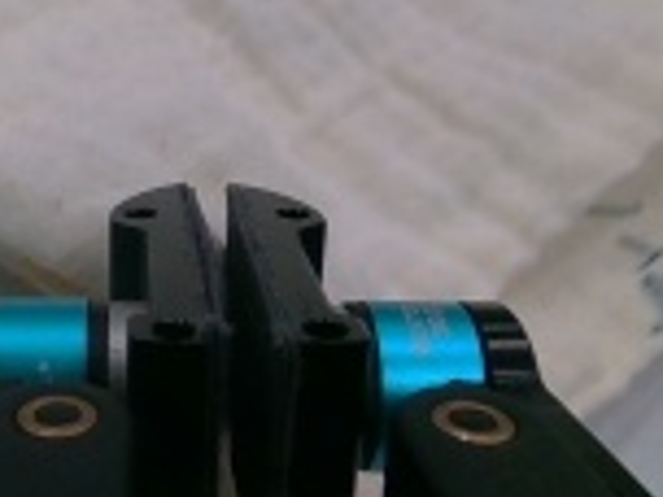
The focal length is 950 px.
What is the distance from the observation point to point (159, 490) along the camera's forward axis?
0.077 meters

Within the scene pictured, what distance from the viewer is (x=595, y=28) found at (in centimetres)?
18.6

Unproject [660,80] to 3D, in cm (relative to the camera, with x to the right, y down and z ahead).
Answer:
(5.6, -3.0, 18.1)

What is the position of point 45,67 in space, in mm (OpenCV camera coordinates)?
(-42, -27, 135)

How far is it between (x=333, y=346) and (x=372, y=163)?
75mm

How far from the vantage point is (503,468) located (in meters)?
0.069

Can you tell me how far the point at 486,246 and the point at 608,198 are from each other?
4.1 cm

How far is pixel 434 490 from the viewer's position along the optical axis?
6.7cm

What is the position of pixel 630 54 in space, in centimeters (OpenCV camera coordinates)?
(5.1, -3.5, 18.4)

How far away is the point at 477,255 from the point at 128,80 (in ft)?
0.184

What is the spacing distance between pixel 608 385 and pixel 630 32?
7.1cm

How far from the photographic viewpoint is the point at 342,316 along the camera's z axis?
80 millimetres

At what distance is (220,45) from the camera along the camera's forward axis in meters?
0.156

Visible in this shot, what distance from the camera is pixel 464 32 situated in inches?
6.91

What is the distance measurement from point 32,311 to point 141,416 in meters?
0.014

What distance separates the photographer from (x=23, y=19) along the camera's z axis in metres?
0.144

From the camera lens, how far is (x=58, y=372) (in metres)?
0.077
